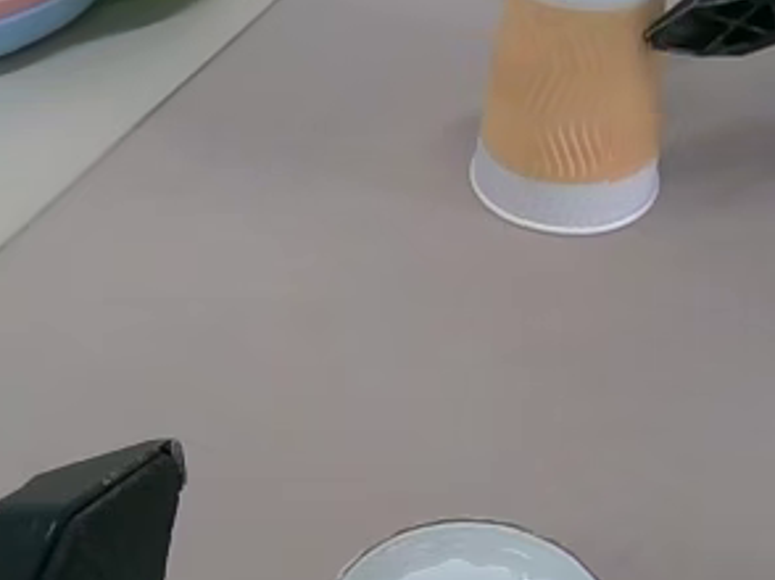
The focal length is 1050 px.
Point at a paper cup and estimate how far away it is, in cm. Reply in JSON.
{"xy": [573, 117], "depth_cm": 35.7}
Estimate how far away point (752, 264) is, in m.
0.36
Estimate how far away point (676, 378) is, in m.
0.32
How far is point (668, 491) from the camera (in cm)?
28.8
